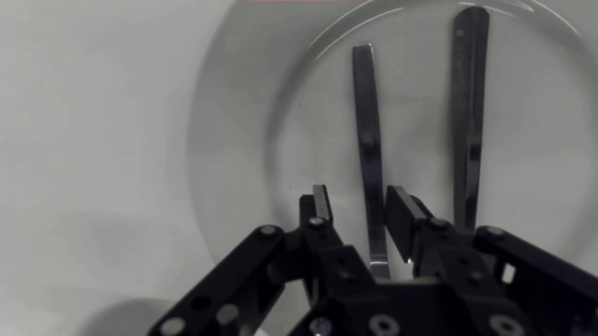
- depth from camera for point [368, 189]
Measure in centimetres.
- 17.8 cm
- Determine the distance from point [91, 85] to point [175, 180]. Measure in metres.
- 0.078 m
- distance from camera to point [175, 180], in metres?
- 0.200 m
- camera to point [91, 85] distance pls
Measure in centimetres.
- 19.7 cm
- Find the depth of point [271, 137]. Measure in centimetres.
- 18.1 cm
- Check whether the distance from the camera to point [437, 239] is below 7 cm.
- no
